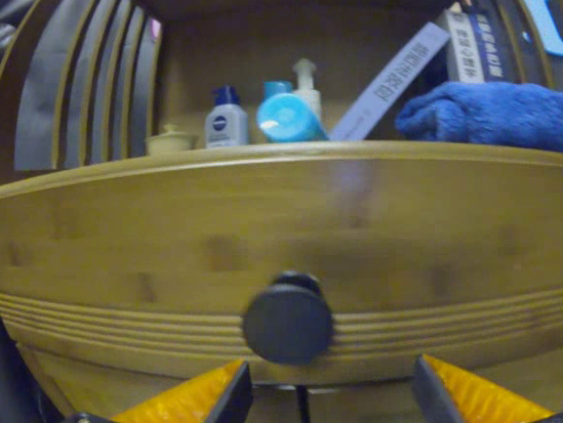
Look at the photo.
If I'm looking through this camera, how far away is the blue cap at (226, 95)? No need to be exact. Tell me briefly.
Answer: Somewhere near 0.43 m.
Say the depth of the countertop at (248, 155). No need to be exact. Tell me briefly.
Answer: 0.15 m from the camera.
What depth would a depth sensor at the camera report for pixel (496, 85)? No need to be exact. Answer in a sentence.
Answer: The depth is 0.16 m.
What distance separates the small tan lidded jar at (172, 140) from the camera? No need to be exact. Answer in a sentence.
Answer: I'd say 0.43 m.
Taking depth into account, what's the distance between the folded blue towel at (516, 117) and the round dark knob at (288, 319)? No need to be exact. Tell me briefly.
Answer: roughly 0.18 m
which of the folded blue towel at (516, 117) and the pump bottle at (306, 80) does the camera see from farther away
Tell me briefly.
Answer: The pump bottle, I'd say.
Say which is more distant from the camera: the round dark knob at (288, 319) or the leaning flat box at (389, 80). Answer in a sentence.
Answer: It would be the leaning flat box.
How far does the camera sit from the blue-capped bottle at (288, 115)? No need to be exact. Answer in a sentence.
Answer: The camera is 0.18 m from the blue-capped bottle at (288, 115).
